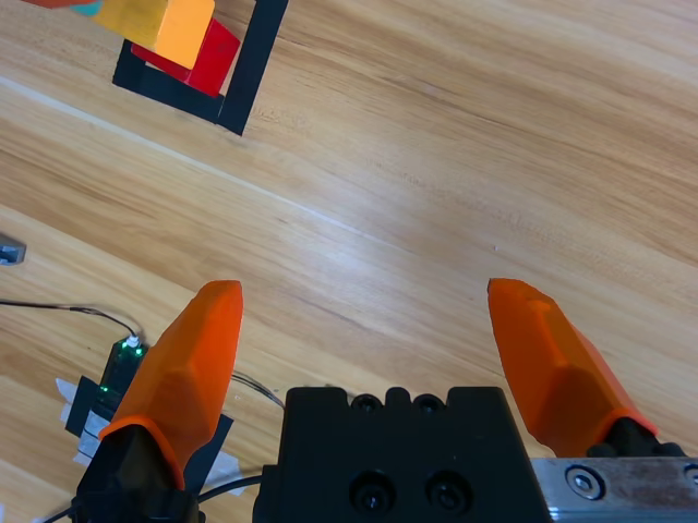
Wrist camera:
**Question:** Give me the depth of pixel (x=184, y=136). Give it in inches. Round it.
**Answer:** Somewhere near 12 in.

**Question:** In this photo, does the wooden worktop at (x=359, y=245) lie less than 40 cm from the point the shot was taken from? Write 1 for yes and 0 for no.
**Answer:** 1

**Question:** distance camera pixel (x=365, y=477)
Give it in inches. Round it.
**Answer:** That's 3 in.

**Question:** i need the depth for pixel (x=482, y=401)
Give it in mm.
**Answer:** Roughly 84 mm from the viewpoint.

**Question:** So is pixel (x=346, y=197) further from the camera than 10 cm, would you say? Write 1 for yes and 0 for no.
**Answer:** 1

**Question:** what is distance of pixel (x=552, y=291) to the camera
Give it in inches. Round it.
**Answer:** Somewhere near 11 in.

